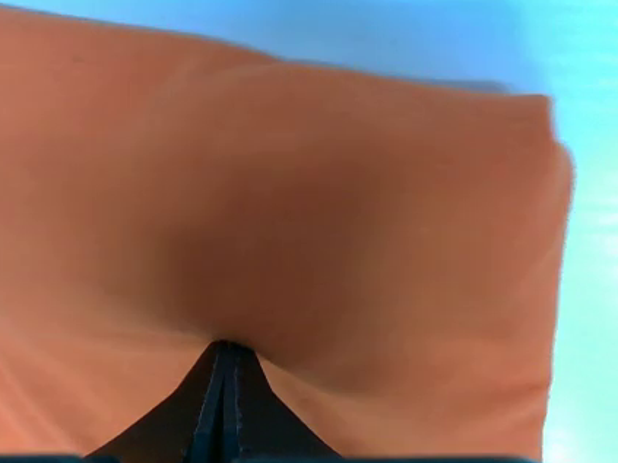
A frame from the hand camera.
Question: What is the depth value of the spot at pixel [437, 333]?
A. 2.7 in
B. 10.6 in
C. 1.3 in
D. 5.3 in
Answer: D

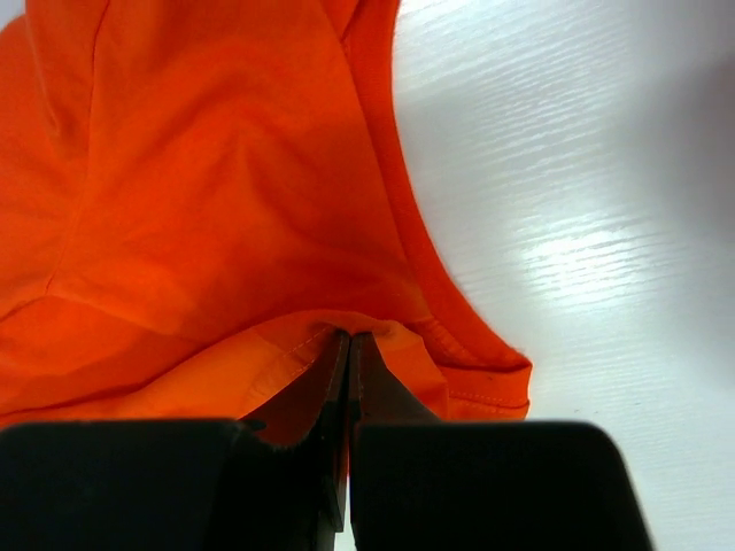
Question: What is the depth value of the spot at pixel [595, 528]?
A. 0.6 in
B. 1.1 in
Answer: B

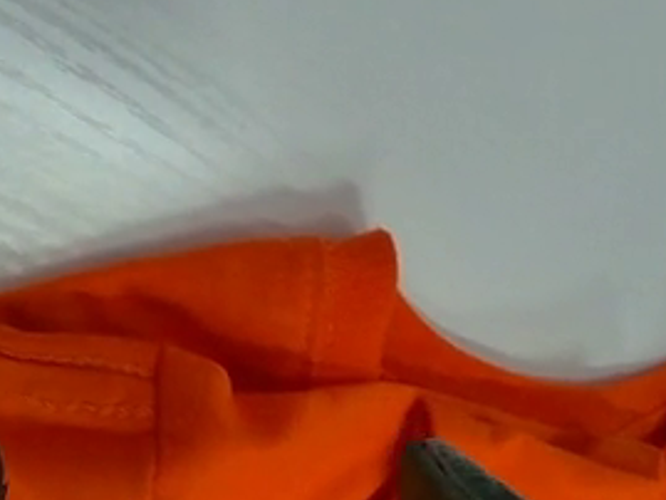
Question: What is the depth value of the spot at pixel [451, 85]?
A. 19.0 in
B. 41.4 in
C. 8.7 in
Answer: C

